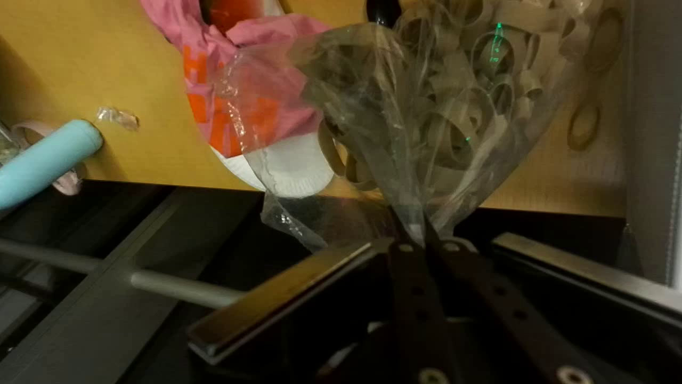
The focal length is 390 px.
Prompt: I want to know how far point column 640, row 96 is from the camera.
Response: About 31.2cm

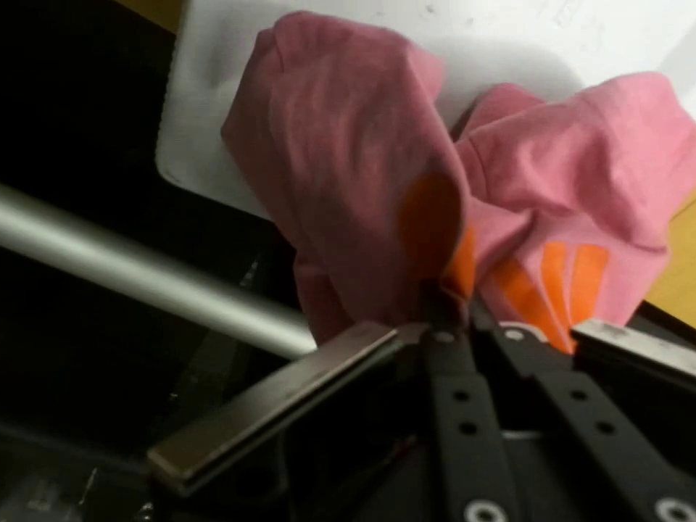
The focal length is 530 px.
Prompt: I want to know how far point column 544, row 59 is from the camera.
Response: About 26.9cm

